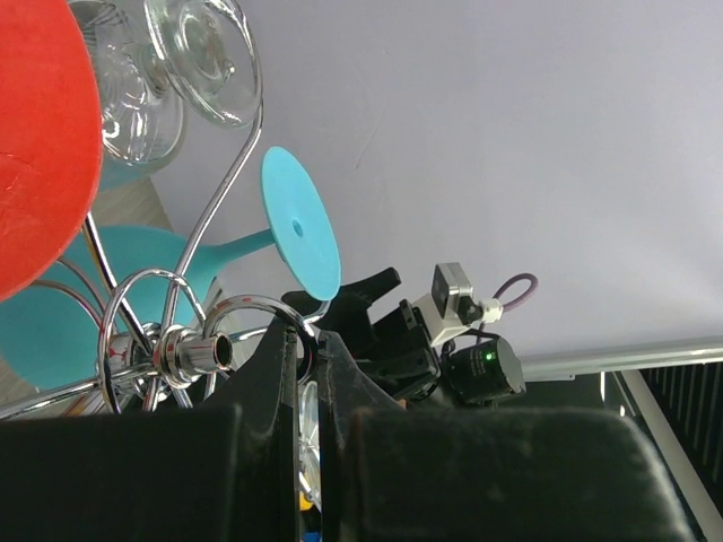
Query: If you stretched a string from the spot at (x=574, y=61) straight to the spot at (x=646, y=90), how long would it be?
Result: 0.107 metres
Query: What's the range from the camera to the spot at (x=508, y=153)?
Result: 0.730 metres
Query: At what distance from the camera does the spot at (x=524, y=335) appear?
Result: 0.889 metres
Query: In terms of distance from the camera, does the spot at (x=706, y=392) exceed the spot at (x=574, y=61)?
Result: yes
